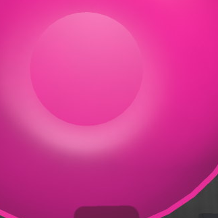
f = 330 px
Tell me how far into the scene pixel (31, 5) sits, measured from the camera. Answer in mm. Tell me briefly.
From where the picture was taken, pixel (31, 5) is about 224 mm away.

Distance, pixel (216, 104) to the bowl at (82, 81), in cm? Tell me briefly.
The Euclidean distance from pixel (216, 104) to the bowl at (82, 81) measures 9.0 cm.

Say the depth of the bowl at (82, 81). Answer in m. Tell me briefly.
From where the picture was taken, the bowl at (82, 81) is about 0.229 m away.

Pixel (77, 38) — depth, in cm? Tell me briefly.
The distance between the lens and pixel (77, 38) is 22.8 cm.

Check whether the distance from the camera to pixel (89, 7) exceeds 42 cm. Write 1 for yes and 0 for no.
0

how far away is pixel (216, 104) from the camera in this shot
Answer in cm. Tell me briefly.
Pixel (216, 104) lies at roughly 20.7 cm from the camera.

